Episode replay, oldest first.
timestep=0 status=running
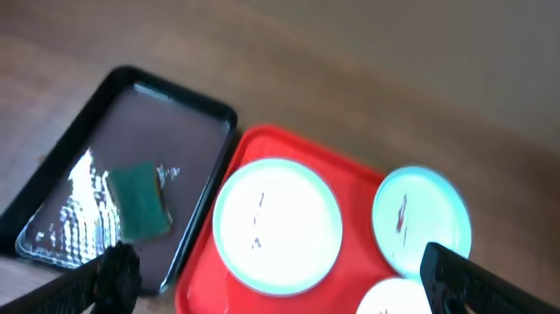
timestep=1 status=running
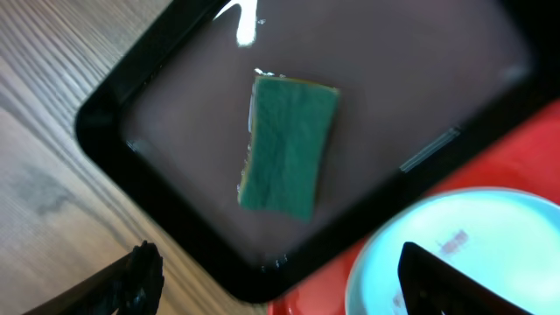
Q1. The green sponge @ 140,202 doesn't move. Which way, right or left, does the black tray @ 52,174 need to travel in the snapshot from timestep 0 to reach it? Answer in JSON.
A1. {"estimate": "right"}

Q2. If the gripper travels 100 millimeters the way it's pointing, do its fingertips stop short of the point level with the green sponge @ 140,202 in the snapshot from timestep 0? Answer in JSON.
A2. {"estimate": true}

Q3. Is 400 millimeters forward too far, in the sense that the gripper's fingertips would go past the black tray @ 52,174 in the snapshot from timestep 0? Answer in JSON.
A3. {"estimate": true}

